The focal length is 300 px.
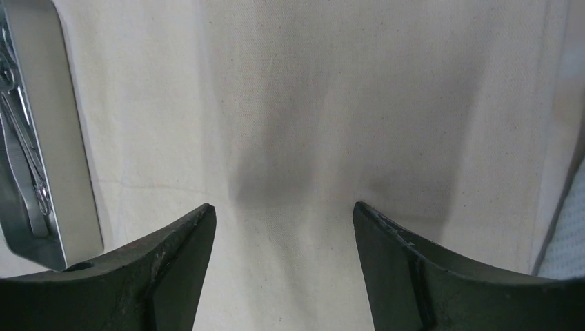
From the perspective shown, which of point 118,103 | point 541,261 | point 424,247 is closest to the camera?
point 424,247

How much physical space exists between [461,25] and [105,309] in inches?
5.47

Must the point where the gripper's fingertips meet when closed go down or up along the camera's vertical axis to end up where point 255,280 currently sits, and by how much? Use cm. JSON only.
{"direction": "down", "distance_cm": 4.9}

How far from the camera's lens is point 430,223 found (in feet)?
0.439

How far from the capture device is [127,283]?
0.068 m

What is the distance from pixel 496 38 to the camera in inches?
4.19

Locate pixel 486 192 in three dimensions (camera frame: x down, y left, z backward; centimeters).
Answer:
(1.0, -8.0, -12.2)

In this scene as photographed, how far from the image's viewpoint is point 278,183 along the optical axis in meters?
0.159

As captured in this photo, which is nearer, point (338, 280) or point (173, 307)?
point (173, 307)

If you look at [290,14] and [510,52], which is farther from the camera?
[290,14]

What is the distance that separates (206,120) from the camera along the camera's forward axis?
16.7 cm

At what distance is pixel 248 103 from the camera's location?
0.154 m

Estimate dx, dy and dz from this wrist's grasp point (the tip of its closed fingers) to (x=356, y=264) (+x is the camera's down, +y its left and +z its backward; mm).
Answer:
(30, -37, -5)

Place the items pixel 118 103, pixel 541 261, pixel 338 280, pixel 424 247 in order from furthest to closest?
pixel 118 103, pixel 338 280, pixel 541 261, pixel 424 247

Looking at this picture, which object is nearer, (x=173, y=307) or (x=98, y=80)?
(x=173, y=307)

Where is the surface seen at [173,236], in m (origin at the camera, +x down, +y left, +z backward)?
(0.023, 0.039, -0.098)

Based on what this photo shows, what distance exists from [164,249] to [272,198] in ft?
0.262

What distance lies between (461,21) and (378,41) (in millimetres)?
30

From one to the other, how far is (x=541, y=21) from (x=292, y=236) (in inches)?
5.44

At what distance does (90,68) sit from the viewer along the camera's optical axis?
0.193m

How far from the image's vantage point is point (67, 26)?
191 mm

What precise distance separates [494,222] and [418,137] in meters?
0.047

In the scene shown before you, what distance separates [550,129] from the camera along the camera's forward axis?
10.8 cm

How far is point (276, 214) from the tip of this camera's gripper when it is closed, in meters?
0.018

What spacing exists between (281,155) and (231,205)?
0.155 ft

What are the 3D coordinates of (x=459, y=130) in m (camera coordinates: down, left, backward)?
(-0.015, -0.067, -0.119)

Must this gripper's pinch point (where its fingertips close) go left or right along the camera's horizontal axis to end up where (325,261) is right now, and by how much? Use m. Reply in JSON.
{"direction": "right", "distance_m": 0.022}
